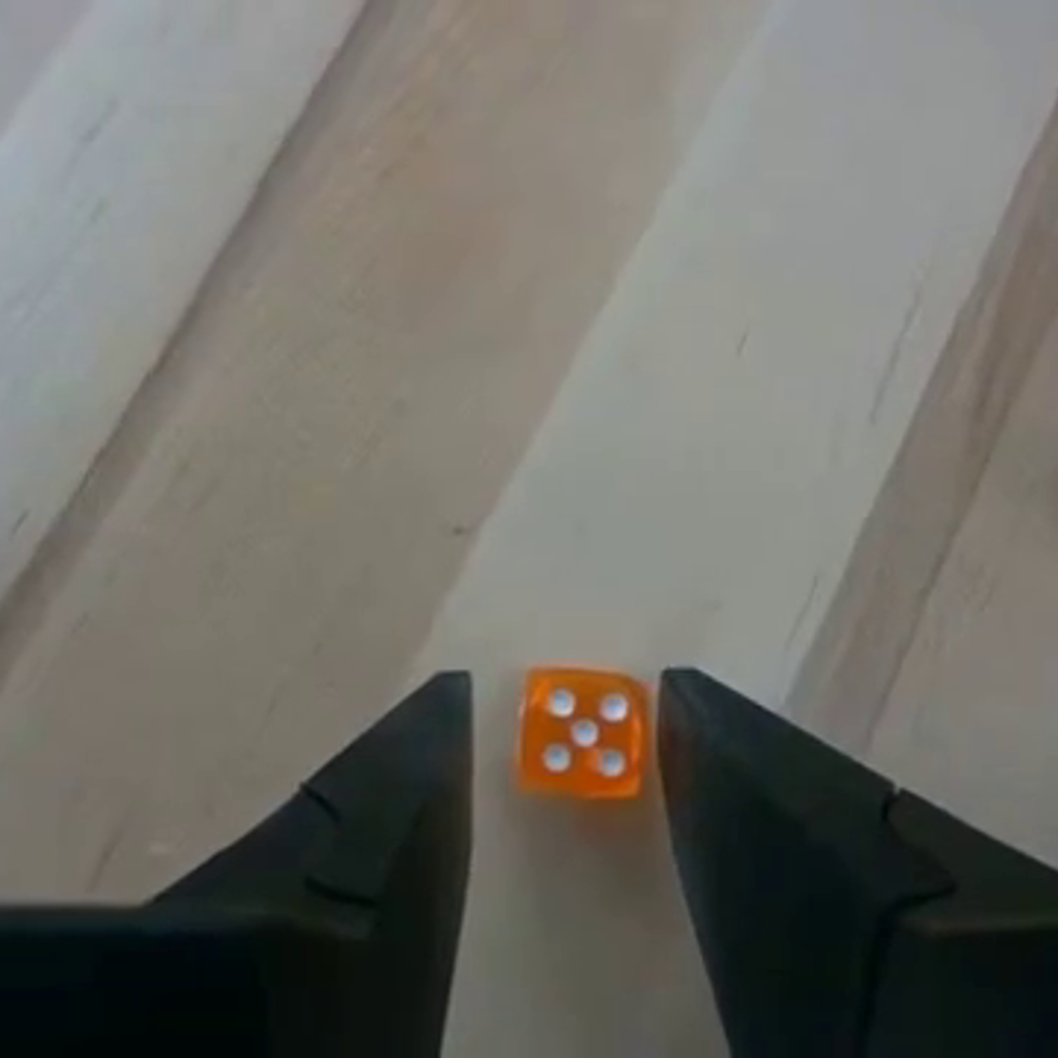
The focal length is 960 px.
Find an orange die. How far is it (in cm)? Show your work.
Pixel: (586, 706)
Endpoints: (576, 794), (587, 671)
Size in the image = sqrt((587 - 576)^2 + (794 - 671)^2) = 123 px
Real size: about 1.4 cm
Distance from the camera = focal length * real size / size in the image = 960 * 1.4 / 123 = 10.9 cm
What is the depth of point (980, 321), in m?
0.13
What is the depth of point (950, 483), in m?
0.12
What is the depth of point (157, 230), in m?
0.13
